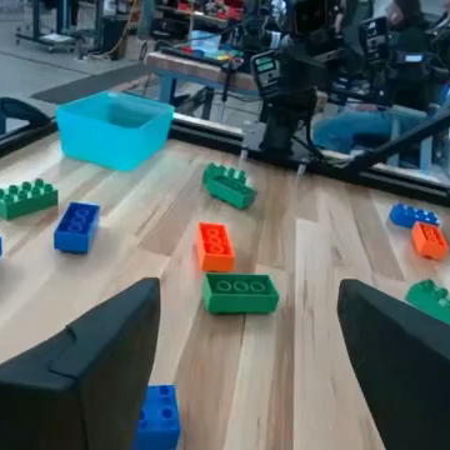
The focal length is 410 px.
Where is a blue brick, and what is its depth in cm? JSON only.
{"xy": [158, 425], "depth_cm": 23.6}
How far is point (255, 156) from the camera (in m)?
0.75
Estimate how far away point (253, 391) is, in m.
0.30
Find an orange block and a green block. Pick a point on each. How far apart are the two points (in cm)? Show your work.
Orange block: pixel (213, 244), depth ~ 41.8 cm
Green block: pixel (238, 293), depth ~ 35.9 cm
Difference in the image plane ~ 4.7 cm
Depth difference = 41.8 - 35.9 = 5.9 cm
Total distance = sqrt(difference in the image plane**2 + depth difference**2) = sqrt(4.7**2 + 5.9**2) = 7.5 cm
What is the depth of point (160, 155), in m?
0.68
